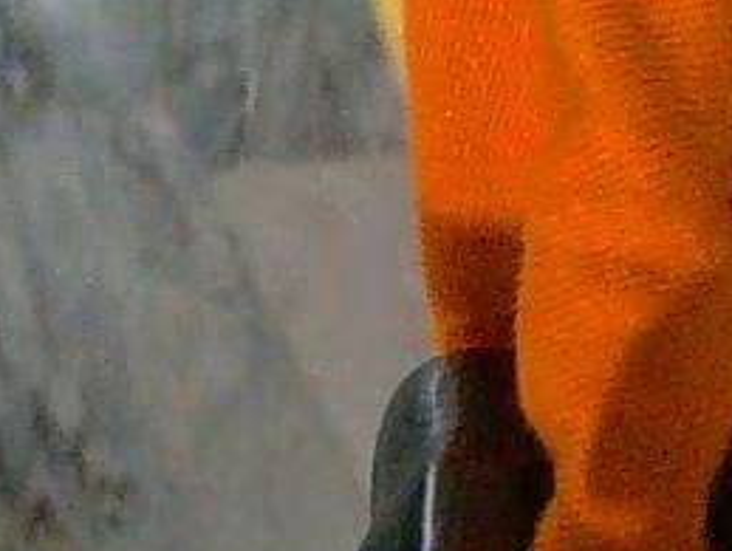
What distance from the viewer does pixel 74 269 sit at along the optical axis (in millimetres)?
1027

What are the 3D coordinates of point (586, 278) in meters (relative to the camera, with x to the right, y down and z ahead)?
(0.012, 0.000, 0.062)

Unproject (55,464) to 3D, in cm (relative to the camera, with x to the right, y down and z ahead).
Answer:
(-24.8, 15.4, 94.5)

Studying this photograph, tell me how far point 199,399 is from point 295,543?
0.15 metres

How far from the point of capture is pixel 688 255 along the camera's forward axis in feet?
0.20

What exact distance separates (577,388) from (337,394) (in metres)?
0.82

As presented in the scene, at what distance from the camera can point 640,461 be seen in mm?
60

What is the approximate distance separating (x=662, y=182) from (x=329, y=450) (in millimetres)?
805

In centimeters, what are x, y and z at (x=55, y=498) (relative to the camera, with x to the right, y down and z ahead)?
(-24.5, 17.8, 93.1)

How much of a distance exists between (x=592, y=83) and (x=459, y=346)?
30mm

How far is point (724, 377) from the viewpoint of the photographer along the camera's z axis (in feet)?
0.20

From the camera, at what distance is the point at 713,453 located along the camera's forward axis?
62 mm

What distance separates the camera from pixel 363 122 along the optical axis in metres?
0.97

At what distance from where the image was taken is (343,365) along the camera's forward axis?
88.1 cm

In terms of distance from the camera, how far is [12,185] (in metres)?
1.10

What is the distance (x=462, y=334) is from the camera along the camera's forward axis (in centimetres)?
9.2
